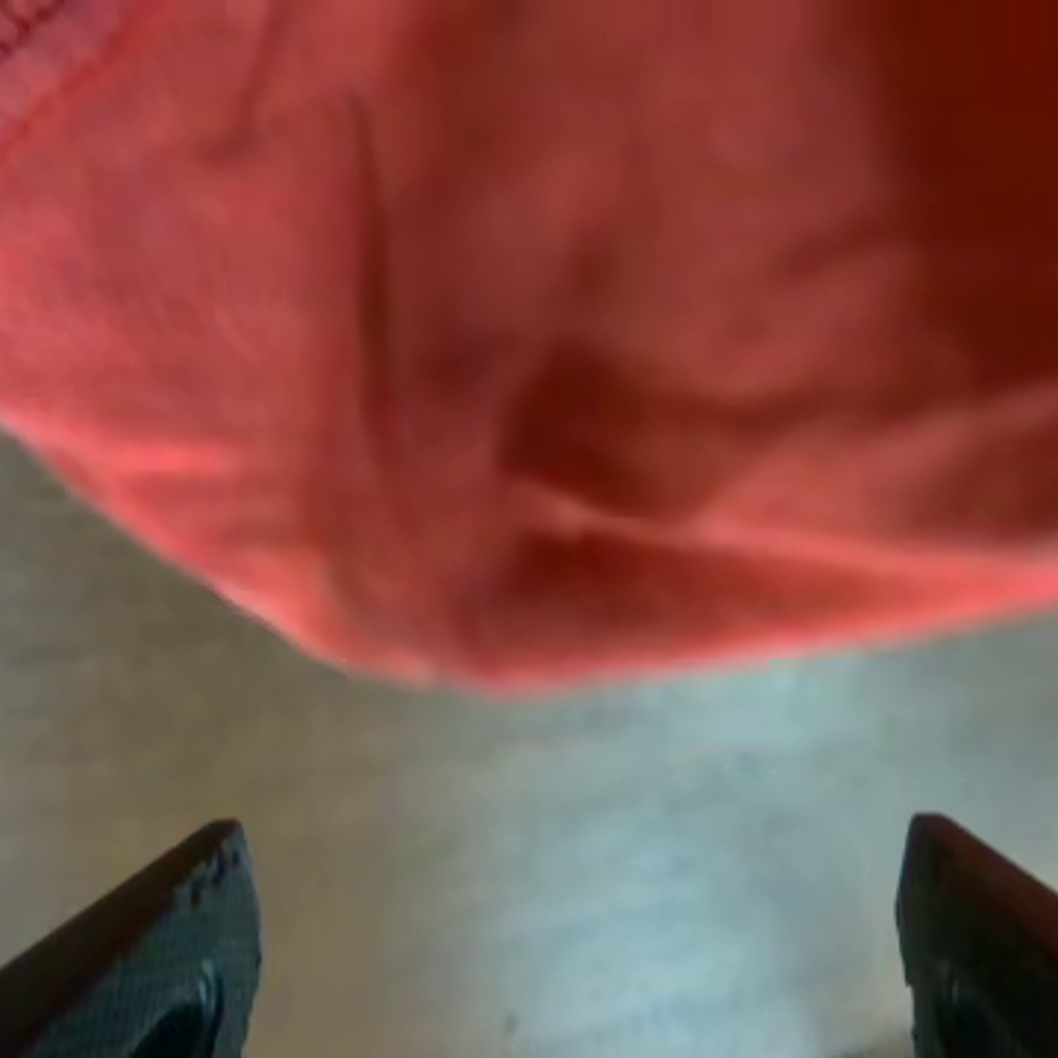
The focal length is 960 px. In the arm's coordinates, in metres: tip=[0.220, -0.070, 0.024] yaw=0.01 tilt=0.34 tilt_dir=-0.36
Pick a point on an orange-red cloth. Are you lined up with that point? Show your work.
Orange-red cloth: pixel (612, 336)
Going straight down, the gripper lands at: (496, 658)
Offset right in the picture ≈ 0.016 m
Offset up in the picture ≈ 0.039 m
Picture right, in the arm's axes = (cos(yaw), sin(yaw)) = (cos(0.01), sin(0.01)) = (1.000, 0.010)
Picture up, in the arm's axes = (-sin(yaw), cos(yaw)) = (-0.010, 1.000)
Move = offset right × picture right + offset up × picture up = 0.016 × (1.000, 0.010) + 0.039 × (-0.010, 1.000) = (0.016, 0.039) m
New position = tip + move = (0.220, -0.070) + (0.016, 0.039) = (0.236, -0.031) m
Distance to move = √(0.016² + 0.039²) = 0.042 m
Lined up (within 0.02 m)? 0.042 ≥ 0.02, so no
